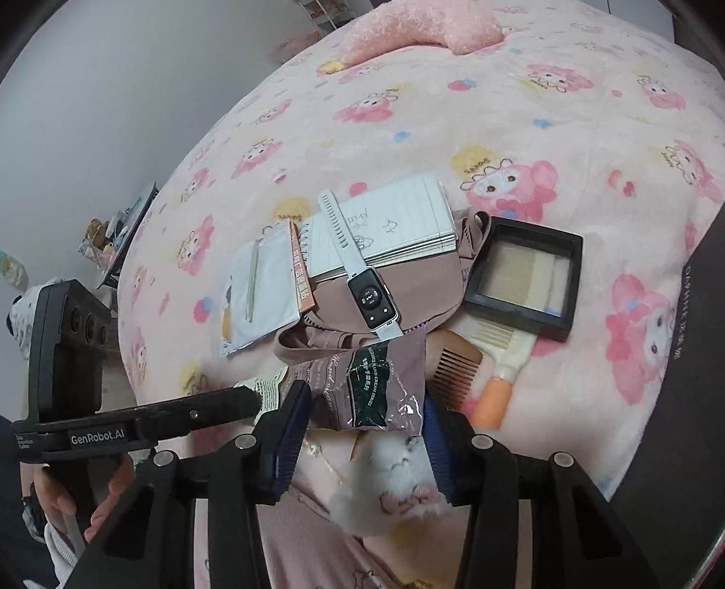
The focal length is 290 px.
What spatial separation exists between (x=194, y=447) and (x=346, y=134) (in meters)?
0.37

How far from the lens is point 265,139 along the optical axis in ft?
1.27

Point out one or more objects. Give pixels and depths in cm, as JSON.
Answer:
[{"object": "white-strapped watch", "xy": [371, 297], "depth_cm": 20.0}, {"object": "spiral notebook", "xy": [395, 221], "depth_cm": 21.6}, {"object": "brown pouch", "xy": [426, 283], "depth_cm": 19.5}, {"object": "mauve plastic wrapper", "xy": [367, 386], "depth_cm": 10.5}, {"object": "black framed box", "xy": [525, 277], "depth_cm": 16.8}, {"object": "white plush", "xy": [399, 479], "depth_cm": 11.5}]

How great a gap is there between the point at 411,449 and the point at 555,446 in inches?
3.36

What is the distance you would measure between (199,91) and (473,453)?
84.44 inches

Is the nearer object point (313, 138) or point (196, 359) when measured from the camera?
point (196, 359)

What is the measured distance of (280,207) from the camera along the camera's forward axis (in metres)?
0.29

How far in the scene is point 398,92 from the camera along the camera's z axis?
29.6 cm

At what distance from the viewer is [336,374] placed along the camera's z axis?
11.3cm

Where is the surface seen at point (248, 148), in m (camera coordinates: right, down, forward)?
(-0.183, -0.240, 0.399)

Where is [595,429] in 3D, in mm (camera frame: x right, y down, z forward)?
(131, 72, 108)

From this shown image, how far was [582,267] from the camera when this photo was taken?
0.15 meters

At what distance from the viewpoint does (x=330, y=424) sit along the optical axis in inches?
4.43

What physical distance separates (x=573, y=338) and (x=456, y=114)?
24.1 centimetres

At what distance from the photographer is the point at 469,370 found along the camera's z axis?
159 millimetres

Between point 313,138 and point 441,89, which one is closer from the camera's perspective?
point 441,89

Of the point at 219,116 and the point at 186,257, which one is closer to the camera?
the point at 186,257

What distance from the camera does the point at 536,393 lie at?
135mm
